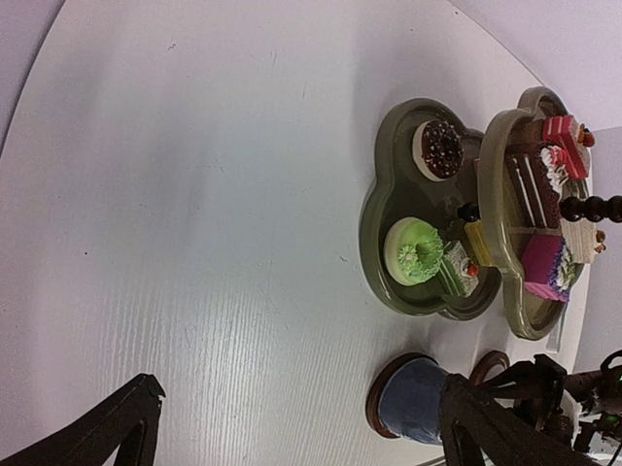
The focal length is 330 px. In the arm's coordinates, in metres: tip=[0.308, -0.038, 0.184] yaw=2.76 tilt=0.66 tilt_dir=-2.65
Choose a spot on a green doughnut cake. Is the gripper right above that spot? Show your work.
Green doughnut cake: at (413, 243)
Spot straight below the gripper: (201, 302)
Gap right in the picture: about 0.190 m
Gap up in the picture: about 0.047 m
Picture right, in the arm's axes = (cos(yaw), sin(yaw)) = (cos(2.76), sin(2.76)) = (-0.928, 0.372)
Picture up, in the arm's axes = (-sin(yaw), cos(yaw)) = (-0.372, -0.928)
Move = gap right * picture right + gap up * picture up = 0.190 * (-0.928, 0.372) + 0.047 * (-0.372, -0.928) = (-0.194, 0.027) m
Target = tip + move = (0.308, -0.038) + (-0.194, 0.027) = (0.114, -0.011) m
Length of the move = sqrt((-0.194)^2 + 0.027^2) = 0.196 m
Lined up (within 0.02 m)? 0.196 >= 0.02, so no
